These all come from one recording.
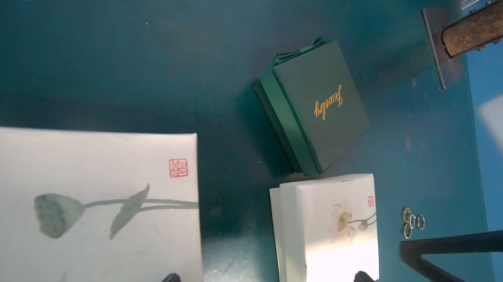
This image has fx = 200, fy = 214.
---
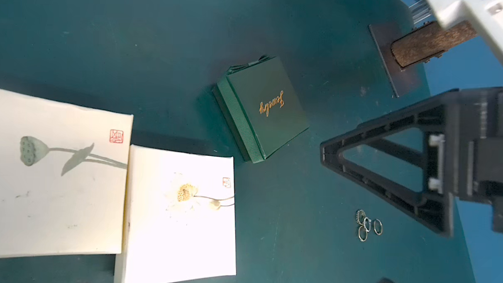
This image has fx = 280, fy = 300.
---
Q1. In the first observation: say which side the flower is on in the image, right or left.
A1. right

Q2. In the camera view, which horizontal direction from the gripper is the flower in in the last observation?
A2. left

